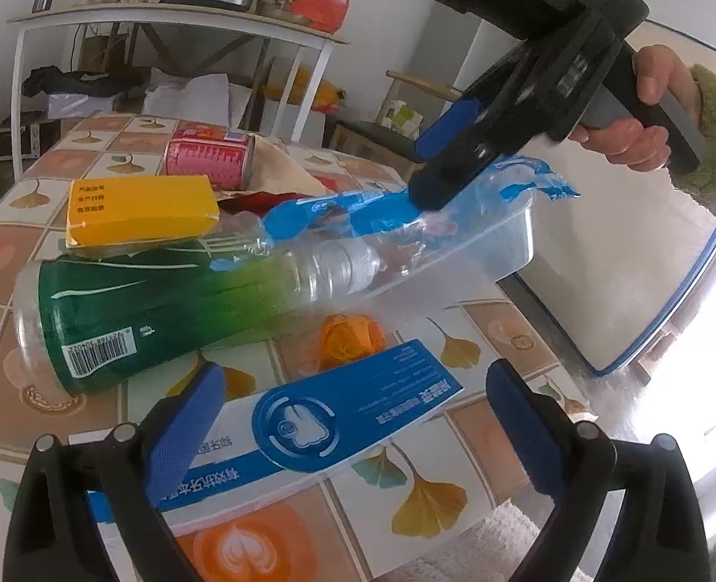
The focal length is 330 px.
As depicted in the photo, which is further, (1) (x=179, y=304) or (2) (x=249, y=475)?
(1) (x=179, y=304)

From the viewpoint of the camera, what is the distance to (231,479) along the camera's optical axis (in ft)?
0.332

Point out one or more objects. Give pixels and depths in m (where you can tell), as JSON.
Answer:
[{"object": "wrapper", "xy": [409, 217], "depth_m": 0.177}, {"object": "pink can", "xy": [211, 156], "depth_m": 0.283}, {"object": "small orange scrap", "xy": [351, 334], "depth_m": 0.202}, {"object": "green plastic bottle", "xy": [152, 309], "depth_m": 0.121}, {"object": "yellow box", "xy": [141, 206], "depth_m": 0.110}, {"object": "white side table", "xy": [169, 15]}]

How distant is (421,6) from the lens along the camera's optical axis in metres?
1.669

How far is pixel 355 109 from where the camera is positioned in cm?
216.0

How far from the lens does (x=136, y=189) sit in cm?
11.2

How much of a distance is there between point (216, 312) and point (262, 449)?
6.7cm

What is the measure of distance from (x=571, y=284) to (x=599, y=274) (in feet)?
0.538

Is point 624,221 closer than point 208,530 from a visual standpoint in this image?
No

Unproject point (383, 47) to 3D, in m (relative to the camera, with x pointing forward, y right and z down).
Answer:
(1.873, 0.185, -1.740)

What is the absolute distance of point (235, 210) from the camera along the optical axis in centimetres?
23.4

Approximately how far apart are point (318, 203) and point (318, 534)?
0.567 feet

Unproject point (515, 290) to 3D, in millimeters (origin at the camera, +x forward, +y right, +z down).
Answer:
(1544, 802, 3)

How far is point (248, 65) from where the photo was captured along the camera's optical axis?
1.672 meters

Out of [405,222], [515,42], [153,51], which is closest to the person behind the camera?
[405,222]

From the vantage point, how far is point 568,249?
4.558 ft

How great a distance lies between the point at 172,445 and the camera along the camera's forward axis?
0.235 feet

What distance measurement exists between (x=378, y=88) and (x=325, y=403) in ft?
8.198
